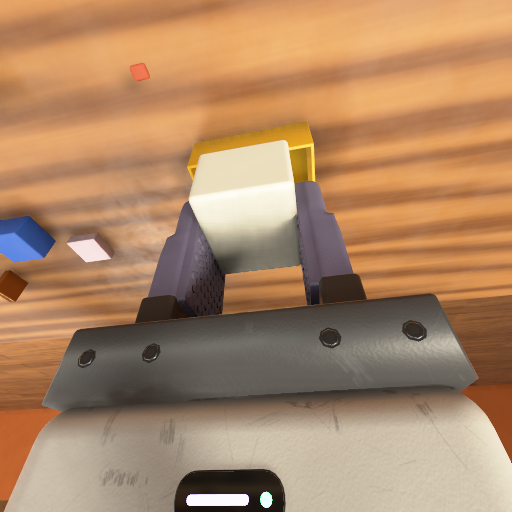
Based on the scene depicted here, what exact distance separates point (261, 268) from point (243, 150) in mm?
51

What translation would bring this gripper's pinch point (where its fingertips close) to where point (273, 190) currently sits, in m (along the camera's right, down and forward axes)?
(0.006, -0.006, -0.038)

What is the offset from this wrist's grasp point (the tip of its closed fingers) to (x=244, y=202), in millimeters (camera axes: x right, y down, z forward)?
(-4, -3, -34)

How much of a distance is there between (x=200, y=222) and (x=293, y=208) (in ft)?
0.12

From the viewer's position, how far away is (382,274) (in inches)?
17.29

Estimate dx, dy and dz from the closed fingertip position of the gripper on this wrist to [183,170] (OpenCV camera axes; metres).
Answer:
(-0.080, -0.078, 0.168)

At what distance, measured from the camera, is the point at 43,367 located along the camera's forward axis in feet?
9.36

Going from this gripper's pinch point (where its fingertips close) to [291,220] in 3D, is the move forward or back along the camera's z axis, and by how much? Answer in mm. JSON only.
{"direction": "back", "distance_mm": 27}

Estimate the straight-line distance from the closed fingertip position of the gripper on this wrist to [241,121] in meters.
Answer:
0.17

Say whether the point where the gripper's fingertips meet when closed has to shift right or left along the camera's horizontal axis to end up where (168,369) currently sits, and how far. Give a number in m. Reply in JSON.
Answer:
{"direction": "left", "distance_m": 0.020}

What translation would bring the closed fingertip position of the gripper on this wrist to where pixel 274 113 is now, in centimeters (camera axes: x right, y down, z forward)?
(1.7, -11.7, 12.4)

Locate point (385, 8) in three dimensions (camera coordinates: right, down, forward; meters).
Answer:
(0.095, -0.181, 0.199)

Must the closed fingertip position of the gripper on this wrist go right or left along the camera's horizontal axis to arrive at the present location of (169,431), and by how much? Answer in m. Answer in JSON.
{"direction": "left", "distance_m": 0.017}

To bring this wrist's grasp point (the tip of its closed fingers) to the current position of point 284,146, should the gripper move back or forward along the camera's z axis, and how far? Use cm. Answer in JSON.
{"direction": "back", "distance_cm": 2.3}

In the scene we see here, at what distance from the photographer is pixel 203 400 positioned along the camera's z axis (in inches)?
2.39

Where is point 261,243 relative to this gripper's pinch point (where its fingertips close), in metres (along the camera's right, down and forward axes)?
(0.002, 0.011, -0.018)

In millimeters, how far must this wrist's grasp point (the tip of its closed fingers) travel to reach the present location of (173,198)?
226

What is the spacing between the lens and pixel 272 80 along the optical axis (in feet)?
0.77

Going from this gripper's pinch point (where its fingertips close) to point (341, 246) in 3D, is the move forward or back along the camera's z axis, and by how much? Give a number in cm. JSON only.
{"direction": "back", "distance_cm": 4.5}
